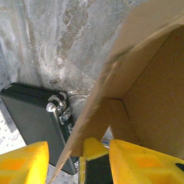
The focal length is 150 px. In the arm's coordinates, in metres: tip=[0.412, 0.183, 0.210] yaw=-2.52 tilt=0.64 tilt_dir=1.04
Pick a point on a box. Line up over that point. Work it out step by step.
Box: pixel (35, 114)
Spot straight below the gripper: (152, 43)
Offset right in the picture ≈ -0.204 m
Offset up in the picture ≈ -0.196 m
Picture right, in the arm's axes = (cos(yaw), sin(yaw)) = (cos(-2.52), sin(-2.52)) = (-0.813, -0.582)
Picture up, in the arm's axes = (-sin(yaw), cos(yaw)) = (0.582, -0.813)
Move = offset right · picture right + offset up · picture up = -0.204 · (-0.813, -0.582) + (-0.196) · (0.582, -0.813) = (0.052, 0.278) m
Target = tip + move = (0.412, 0.183) + (0.052, 0.278) = (0.464, 0.461) m
Length of the move = √(0.052² + 0.278²) = 0.283 m
Already lined up (within 0.02 m)? 0.283 ≥ 0.02, so no
